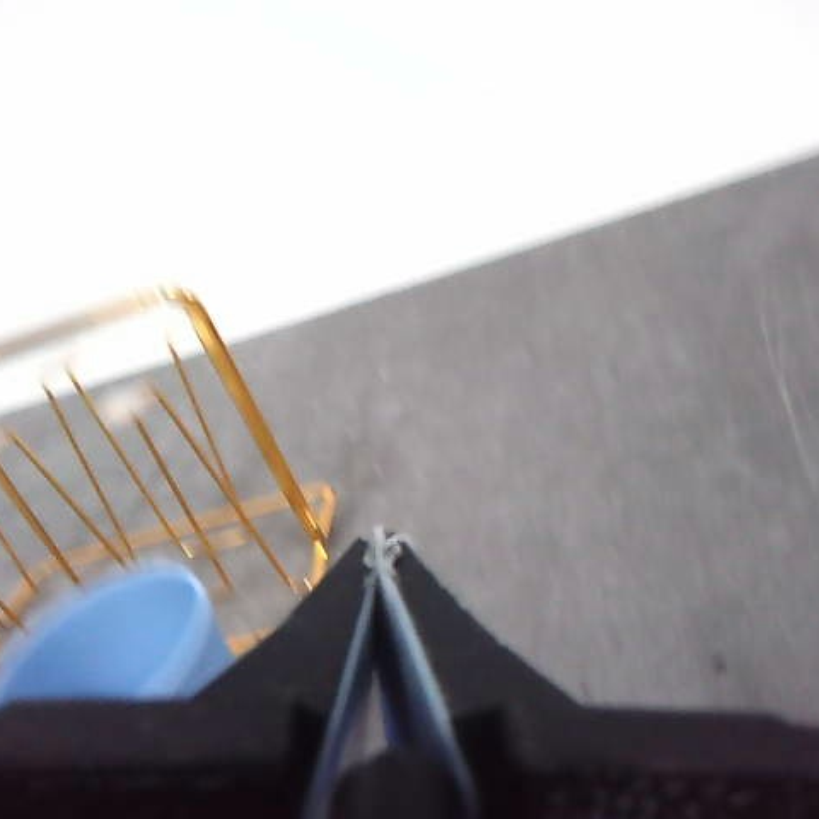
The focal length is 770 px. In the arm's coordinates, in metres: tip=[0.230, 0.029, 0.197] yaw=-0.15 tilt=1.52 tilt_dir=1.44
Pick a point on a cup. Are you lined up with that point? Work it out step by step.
Cup: pixel (106, 642)
Where the gripper would land, going straight down: below the picture
Gap right in the picture: about -0.148 m
Gap up in the picture: about 0.141 m
Picture right, in the arm's axes = (cos(yaw), sin(yaw)) = (cos(-0.15), sin(-0.15)) = (0.989, -0.149)
Picture up, in the arm's axes = (-sin(yaw), cos(yaw)) = (0.149, 0.989)
Move = gap right * picture right + gap up * picture up = -0.148 * (0.989, -0.149) + 0.141 * (0.149, 0.989) = (-0.125, 0.162) m
New position = tip + move = (0.230, 0.029) + (-0.125, 0.162) = (0.105, 0.191) m
Length of the move = sqrt((-0.125)^2 + 0.162^2) = 0.205 m
Lined up (within 0.02 m)? 0.205 >= 0.02, so no
